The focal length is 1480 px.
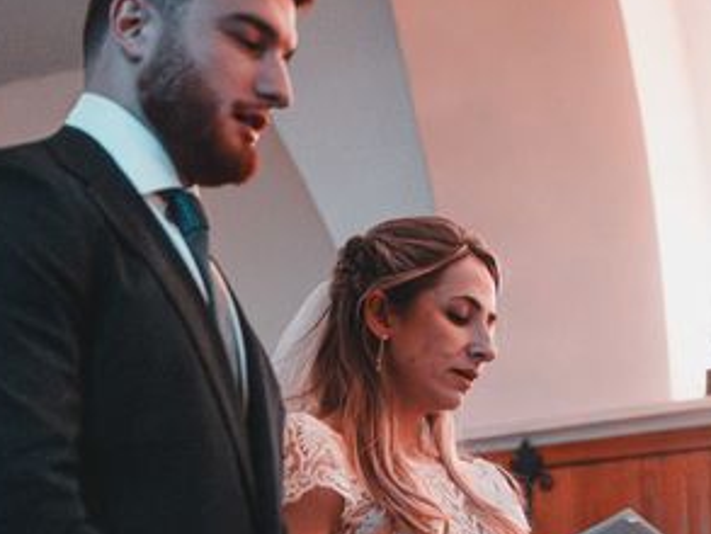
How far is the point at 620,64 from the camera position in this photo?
4120mm

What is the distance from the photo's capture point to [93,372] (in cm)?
125

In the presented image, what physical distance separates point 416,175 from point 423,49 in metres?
0.39

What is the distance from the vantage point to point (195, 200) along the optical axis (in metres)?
1.47

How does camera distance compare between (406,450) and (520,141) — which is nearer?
(406,450)

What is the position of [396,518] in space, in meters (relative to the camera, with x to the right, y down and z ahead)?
(0.06, 0.35, 2.03)

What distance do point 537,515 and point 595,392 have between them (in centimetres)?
44

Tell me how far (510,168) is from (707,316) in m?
0.76

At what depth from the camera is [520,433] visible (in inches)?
160

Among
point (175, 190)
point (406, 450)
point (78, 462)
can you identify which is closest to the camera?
point (78, 462)

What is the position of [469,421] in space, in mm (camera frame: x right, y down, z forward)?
(329, 445, 4264)

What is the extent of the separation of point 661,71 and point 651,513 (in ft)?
4.28

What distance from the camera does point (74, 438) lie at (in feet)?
3.84

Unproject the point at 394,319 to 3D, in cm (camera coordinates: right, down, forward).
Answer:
(6, 8, 227)

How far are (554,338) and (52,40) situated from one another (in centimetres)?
273

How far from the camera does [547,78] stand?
4.17 m

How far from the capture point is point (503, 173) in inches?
168

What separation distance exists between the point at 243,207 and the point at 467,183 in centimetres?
157

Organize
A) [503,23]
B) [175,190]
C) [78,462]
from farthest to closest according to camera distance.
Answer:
[503,23], [175,190], [78,462]

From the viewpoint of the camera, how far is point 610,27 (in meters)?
4.08

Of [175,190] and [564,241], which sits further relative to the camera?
[564,241]

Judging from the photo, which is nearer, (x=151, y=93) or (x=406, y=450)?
(x=151, y=93)

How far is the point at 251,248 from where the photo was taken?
5.64m
